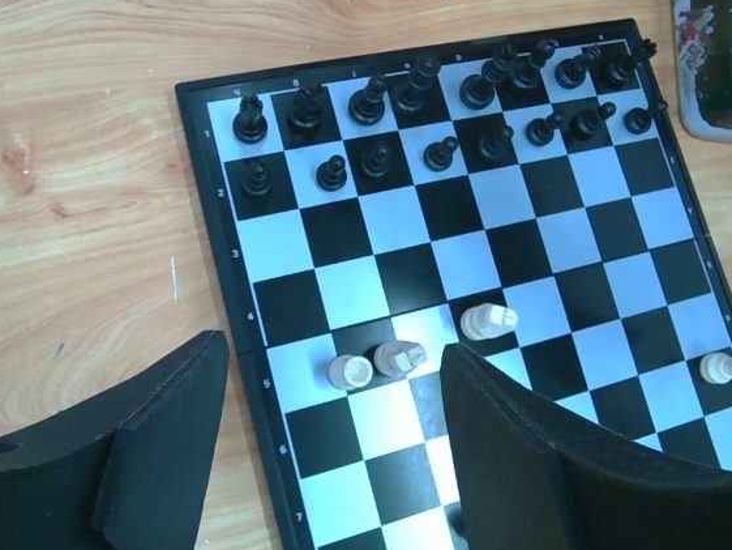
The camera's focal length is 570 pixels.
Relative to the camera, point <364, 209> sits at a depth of 11 inches.
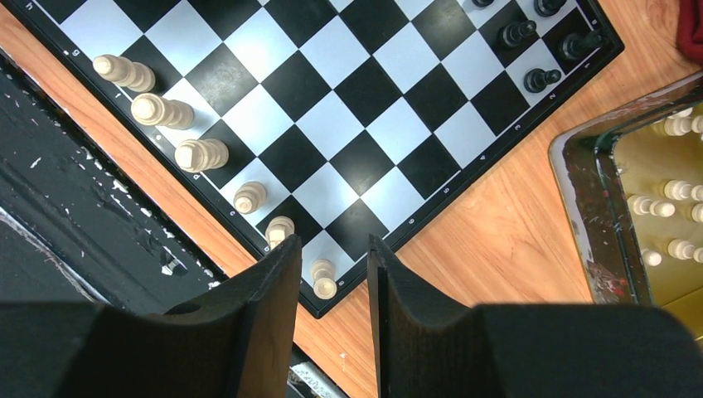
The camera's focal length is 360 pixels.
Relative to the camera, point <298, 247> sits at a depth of 5 inches.
